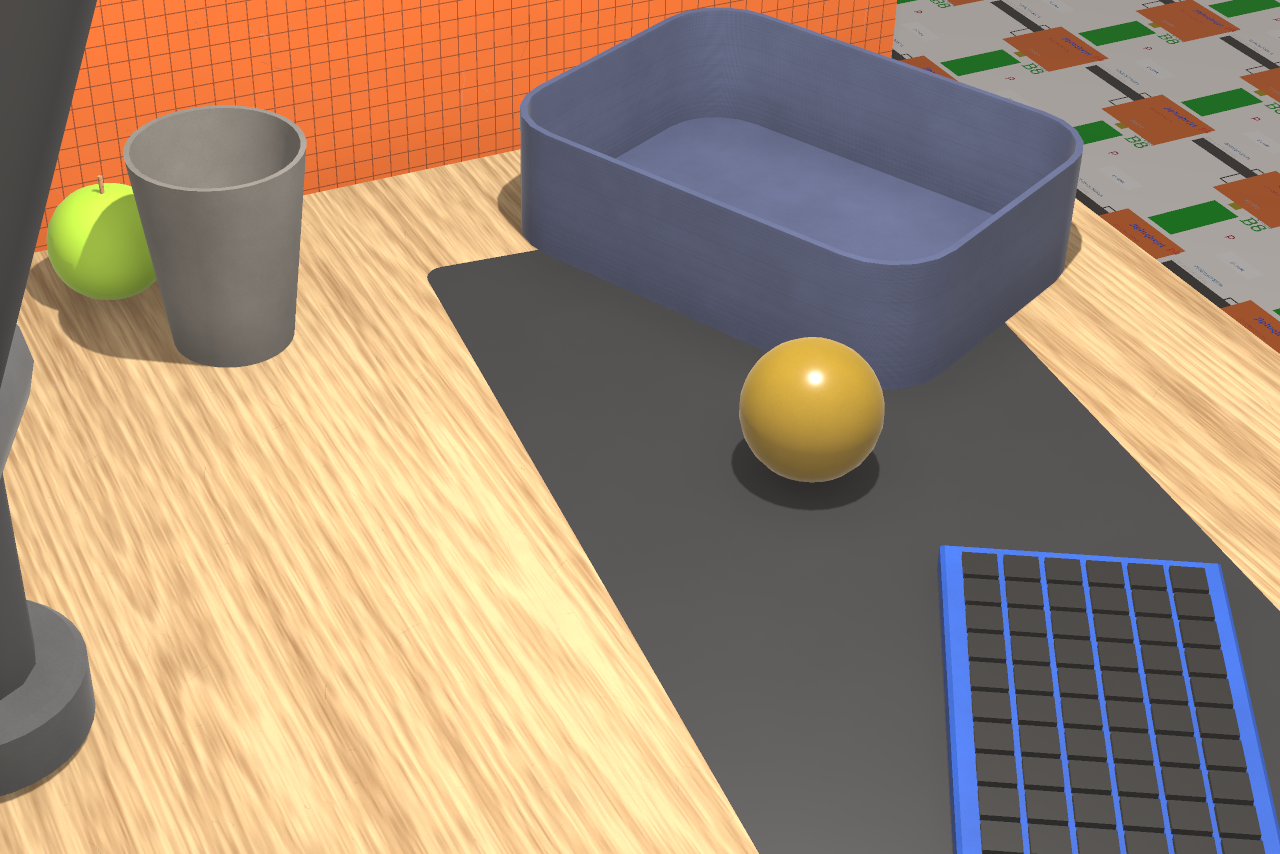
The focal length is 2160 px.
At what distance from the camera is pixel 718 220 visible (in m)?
1.141

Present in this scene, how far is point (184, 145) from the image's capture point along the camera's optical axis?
113.6 centimetres

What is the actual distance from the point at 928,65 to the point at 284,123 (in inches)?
83.56

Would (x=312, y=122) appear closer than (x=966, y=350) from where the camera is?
No

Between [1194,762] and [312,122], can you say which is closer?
[1194,762]

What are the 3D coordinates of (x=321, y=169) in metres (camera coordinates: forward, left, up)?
(1.325, 0.195, 0.158)

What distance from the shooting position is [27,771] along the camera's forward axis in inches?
34.56

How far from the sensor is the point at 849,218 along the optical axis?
4.183ft

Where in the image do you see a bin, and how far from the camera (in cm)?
(806, 172), 131.9 cm

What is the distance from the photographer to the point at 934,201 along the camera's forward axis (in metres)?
1.294

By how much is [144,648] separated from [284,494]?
0.123m

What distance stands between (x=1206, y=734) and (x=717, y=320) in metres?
0.382

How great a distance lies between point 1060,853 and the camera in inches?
33.35

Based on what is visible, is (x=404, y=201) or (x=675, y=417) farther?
(x=404, y=201)

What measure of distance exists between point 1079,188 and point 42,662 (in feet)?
7.055

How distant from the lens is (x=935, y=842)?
873mm

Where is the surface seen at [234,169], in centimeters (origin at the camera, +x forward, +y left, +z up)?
(115.0, 21.6, 13.7)

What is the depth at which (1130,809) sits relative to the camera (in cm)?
86.7
